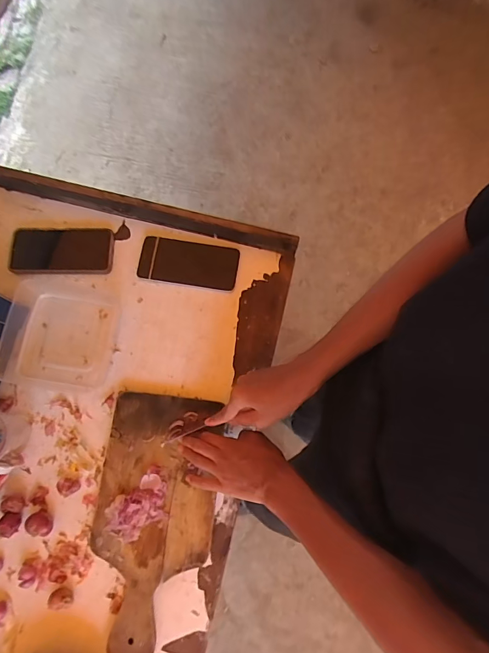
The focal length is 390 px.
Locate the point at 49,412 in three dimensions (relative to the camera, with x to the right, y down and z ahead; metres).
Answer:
(-0.302, 0.133, 0.597)

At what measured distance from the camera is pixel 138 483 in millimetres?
560

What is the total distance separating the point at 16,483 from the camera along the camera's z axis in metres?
0.570

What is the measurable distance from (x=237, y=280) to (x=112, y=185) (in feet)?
3.812

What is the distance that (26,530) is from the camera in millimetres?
542

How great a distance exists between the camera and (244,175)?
61.97 inches

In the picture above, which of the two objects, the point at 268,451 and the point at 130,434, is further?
the point at 130,434

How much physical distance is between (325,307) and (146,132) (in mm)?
1023

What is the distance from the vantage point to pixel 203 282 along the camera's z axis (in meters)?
0.633

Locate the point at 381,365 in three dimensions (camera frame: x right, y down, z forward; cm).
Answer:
(12.9, 3.7, 36.4)

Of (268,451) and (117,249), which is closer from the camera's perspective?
(268,451)

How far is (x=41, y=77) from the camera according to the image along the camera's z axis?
65.27 inches

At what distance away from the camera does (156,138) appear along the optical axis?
1.583m

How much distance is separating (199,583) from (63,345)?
1.335ft

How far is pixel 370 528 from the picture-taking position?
383 millimetres

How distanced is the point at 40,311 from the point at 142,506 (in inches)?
13.44

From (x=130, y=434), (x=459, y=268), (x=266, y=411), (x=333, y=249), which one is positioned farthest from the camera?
(x=333, y=249)

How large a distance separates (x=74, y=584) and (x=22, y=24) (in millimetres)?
2299

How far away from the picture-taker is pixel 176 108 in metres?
1.635

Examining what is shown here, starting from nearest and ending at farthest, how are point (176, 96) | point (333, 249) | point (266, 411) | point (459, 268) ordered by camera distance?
point (459, 268), point (266, 411), point (333, 249), point (176, 96)

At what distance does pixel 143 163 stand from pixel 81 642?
59.34 inches

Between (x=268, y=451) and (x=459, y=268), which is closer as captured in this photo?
(x=459, y=268)

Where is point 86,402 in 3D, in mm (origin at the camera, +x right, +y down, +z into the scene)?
(-244, 117, 598)
